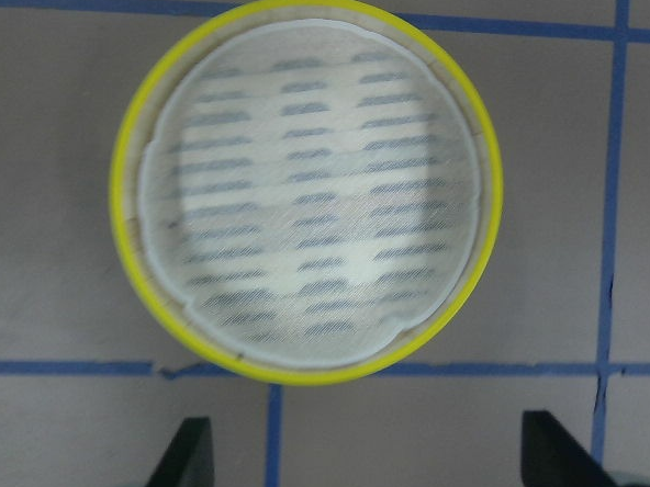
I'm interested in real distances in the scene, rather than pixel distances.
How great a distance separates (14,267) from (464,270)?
0.294 meters

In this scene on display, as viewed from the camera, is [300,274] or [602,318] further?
[602,318]

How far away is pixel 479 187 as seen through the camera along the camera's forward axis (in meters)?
0.320

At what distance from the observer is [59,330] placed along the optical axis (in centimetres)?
34.3

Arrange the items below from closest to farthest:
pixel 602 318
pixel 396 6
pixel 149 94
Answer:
pixel 149 94
pixel 396 6
pixel 602 318

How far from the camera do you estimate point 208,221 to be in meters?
0.320

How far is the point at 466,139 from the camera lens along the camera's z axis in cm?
32.0

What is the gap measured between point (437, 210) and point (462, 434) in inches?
6.55

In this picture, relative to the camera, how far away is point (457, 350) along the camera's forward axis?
1.192ft

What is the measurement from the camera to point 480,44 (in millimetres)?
347

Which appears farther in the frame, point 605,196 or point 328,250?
point 605,196

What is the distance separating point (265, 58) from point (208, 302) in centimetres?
15.5

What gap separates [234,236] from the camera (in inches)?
12.71

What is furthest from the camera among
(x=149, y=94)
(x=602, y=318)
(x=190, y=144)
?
(x=602, y=318)

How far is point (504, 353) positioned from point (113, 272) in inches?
10.98

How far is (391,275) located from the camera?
33.4 centimetres

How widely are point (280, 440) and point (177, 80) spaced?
249mm

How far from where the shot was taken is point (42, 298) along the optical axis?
0.340 m

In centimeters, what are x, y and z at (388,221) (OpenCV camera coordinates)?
(4.1, -1.5, 33.1)

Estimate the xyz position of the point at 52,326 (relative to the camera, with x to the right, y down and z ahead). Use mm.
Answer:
(-183, 56, 342)

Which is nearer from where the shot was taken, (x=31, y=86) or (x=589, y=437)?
(x=31, y=86)

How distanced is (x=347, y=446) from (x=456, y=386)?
0.089 metres

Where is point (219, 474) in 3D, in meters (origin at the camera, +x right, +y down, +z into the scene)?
(-0.074, 0.162, 0.357)
